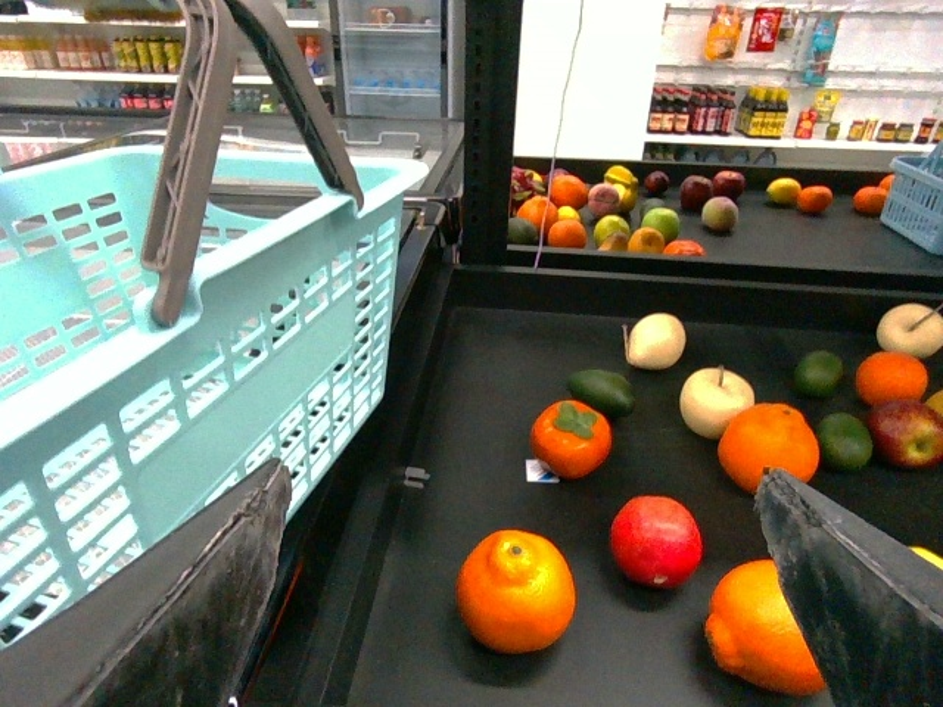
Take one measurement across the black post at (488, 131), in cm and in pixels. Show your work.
True size ≈ 7.3 cm
Edge pixels: (466, 131), (514, 132)
Size in pixels = sqrt((514 - 466)^2 + (132 - 131)^2) = 48 px
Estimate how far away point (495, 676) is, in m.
0.458
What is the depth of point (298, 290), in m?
0.304
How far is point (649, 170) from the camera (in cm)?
165.9
